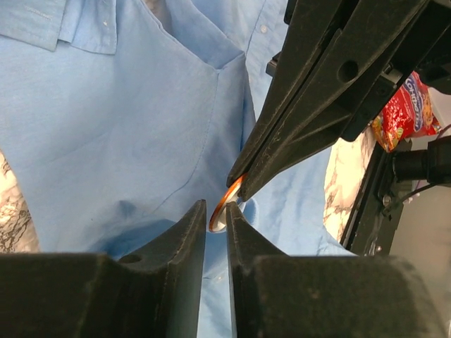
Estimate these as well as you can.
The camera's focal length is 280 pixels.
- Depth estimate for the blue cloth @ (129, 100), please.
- 0.27 meters
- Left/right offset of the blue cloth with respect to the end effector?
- left by 0.09 meters
